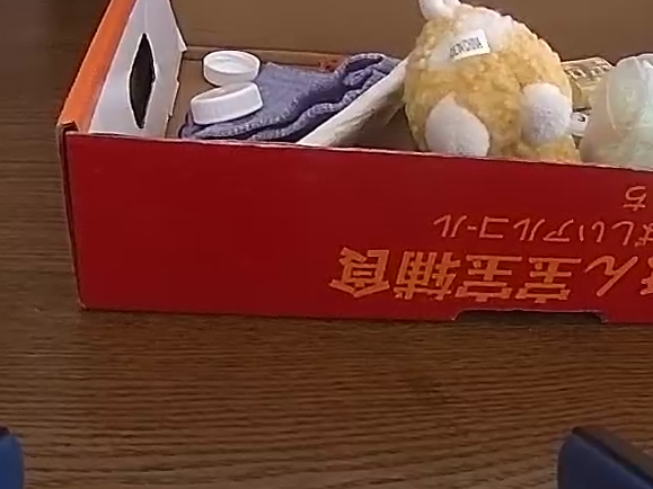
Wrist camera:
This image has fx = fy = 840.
the plush toy near (481, 86) width (real) = 2.0 inches
distance between the red box near (381, 229) and the plush toy near (481, 86) = 2.2 inches
range to the red box near (381, 229) = 10.4 inches
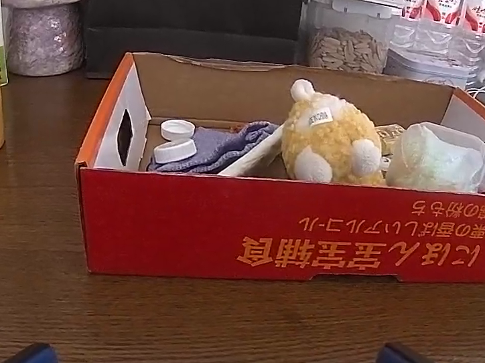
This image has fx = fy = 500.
distance between the plush toy near (329, 140) and the red box near (266, 225) = 2.2 inches
range to the plush toy near (329, 140) = 9.7 inches
